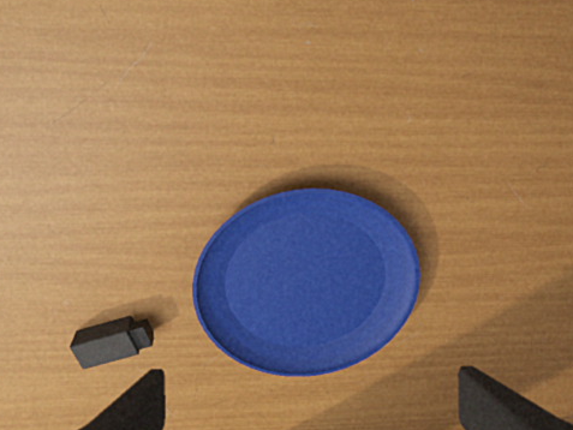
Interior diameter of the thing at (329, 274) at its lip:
13.6 cm
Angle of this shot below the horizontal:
61 deg
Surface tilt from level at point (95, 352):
0 deg
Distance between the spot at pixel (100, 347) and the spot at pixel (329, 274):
14.9 cm
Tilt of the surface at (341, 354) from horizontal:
23 deg
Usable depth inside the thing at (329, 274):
0.8 cm
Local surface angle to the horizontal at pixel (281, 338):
1 deg
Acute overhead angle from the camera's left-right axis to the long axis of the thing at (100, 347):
15 deg
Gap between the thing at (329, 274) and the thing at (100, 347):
3.3 cm
